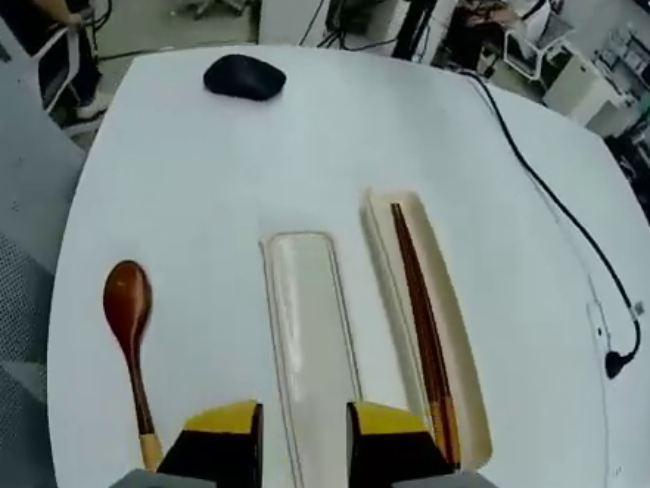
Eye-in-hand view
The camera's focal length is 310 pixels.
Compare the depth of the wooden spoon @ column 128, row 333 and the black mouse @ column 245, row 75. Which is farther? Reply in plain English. In this photo, of the wooden spoon @ column 128, row 333 and the black mouse @ column 245, row 75, the more distant one is the black mouse.
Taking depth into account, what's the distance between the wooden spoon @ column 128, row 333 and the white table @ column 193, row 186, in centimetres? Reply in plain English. The white table @ column 193, row 186 lies at a distance from the wooden spoon @ column 128, row 333 of about 13.9 centimetres.
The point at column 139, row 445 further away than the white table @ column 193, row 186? no
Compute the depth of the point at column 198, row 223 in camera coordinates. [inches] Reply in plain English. The camera sees the point at column 198, row 223 at a depth of 9.4 inches.
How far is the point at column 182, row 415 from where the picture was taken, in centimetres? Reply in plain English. Looking through the camera, the point at column 182, row 415 is about 16.8 centimetres away.
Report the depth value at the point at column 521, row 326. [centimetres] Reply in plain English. Measured from the camera, the point at column 521, row 326 is 25.4 centimetres away.
